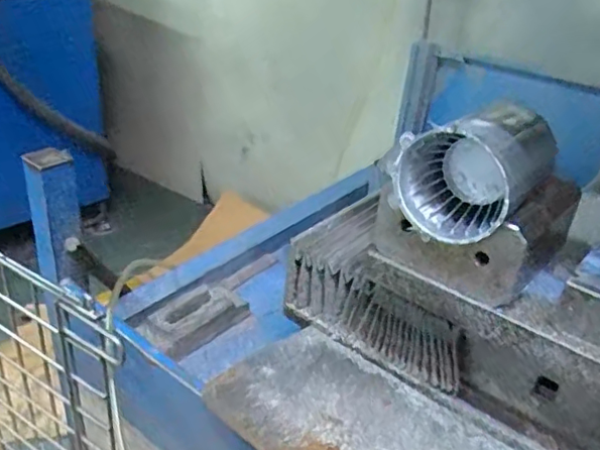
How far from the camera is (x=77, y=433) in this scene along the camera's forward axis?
2.193ft

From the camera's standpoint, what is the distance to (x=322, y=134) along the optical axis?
7.236 feet

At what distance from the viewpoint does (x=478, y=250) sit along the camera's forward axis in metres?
0.467

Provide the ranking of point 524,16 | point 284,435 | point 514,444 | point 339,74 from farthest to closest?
point 339,74, point 524,16, point 514,444, point 284,435

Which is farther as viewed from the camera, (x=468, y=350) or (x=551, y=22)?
(x=551, y=22)

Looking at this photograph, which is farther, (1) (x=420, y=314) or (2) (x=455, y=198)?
(1) (x=420, y=314)

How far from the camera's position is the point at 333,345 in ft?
2.122

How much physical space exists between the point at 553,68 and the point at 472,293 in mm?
1273

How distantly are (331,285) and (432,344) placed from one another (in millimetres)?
126

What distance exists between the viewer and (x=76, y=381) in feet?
1.994

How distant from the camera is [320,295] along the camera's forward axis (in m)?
0.655

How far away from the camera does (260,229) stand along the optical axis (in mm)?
1006

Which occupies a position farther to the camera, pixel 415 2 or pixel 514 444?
pixel 415 2

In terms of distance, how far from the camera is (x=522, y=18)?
1.471 m

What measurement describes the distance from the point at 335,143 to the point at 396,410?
1735 millimetres

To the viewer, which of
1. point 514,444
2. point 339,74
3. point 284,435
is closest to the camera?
point 284,435

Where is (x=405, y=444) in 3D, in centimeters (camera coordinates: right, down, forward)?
(9.4, 19.5, 51.9)

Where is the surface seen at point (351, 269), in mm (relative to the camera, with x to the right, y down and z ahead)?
(54, 48, 614)

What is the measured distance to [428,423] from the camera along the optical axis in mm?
552

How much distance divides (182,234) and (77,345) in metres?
1.798

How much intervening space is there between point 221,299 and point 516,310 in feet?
1.498

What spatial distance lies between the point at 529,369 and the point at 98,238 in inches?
79.15

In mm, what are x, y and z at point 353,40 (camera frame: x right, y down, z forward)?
(180, -624, 1966)
